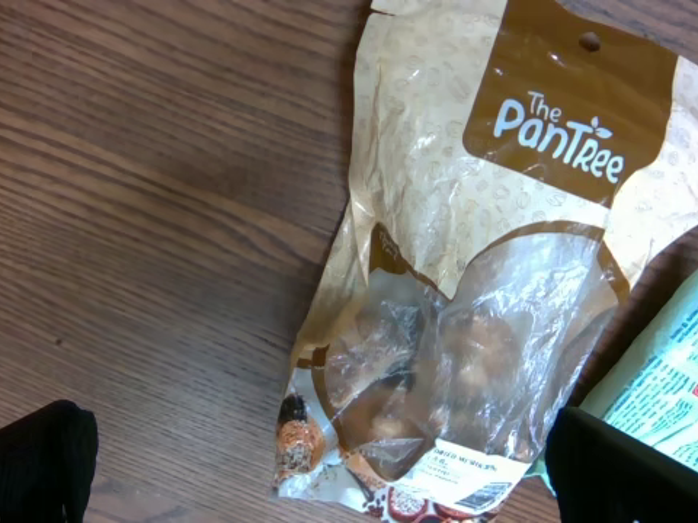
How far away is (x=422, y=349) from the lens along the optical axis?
0.613 feet

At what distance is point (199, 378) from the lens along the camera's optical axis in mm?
223

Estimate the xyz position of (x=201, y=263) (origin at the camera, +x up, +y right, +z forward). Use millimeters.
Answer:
(-1, -67, 210)

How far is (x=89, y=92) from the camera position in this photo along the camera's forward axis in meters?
0.19

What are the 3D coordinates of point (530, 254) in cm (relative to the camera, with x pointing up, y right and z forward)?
(0.2, 6.6, 17.8)

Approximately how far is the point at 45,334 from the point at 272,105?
155 millimetres

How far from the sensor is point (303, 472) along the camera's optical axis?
196mm

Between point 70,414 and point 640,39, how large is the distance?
0.21 meters

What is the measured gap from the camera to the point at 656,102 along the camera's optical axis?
0.571 ft

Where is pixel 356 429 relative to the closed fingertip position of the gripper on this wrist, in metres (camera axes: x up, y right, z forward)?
(-0.035, 0.011, 0.100)

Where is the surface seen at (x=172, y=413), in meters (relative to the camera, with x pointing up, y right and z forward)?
(-0.075, -0.088, 0.228)

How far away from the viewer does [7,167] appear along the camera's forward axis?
0.20 metres

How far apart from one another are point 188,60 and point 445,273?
134mm

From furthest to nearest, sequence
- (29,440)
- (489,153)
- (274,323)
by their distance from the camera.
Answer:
1. (274,323)
2. (489,153)
3. (29,440)

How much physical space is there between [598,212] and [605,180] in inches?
0.46

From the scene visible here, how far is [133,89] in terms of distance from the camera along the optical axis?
192 millimetres

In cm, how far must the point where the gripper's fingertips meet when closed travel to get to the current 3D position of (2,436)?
5.3

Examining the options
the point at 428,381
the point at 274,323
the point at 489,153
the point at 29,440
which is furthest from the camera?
the point at 274,323

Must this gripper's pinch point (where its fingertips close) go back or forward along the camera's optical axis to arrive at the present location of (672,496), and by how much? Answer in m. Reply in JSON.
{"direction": "back", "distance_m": 0.028}

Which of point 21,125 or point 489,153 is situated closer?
point 489,153

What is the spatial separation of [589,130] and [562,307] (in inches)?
2.57

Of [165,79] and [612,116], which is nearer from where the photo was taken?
[612,116]

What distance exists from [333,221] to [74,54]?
12.9 cm

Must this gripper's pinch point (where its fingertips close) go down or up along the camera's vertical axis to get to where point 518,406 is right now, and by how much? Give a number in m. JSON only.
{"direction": "down", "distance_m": 0.023}

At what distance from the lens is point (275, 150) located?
199 millimetres

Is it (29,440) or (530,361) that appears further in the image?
(530,361)

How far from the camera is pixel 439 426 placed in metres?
0.18
